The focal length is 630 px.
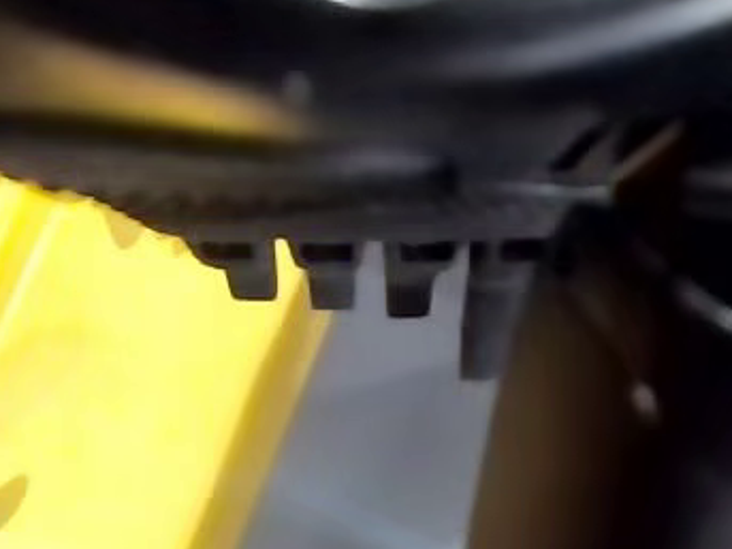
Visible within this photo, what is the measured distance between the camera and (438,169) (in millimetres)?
55

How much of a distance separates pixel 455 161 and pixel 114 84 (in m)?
0.027

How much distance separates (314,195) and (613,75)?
2.7cm

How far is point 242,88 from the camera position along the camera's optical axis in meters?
0.050

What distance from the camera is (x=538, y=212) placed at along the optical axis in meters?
0.070

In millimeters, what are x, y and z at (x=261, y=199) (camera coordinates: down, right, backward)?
(-7, -10, -65)

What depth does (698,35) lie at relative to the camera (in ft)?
0.148

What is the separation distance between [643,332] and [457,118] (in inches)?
0.85

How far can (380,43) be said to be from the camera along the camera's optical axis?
1.87 inches

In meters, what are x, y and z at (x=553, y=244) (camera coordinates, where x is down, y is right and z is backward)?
(-0.003, 0.018, -0.060)

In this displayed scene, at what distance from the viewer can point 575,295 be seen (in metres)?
0.055

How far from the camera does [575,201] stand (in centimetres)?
5.9

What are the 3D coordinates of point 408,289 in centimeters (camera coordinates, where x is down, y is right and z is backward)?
(0.3, 0.9, -12.8)

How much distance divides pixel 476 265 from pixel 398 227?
0.035 meters

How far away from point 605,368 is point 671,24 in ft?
0.081

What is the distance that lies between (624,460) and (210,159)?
4.2 centimetres

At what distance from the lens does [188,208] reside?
70 mm

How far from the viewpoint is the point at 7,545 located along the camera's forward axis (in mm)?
186
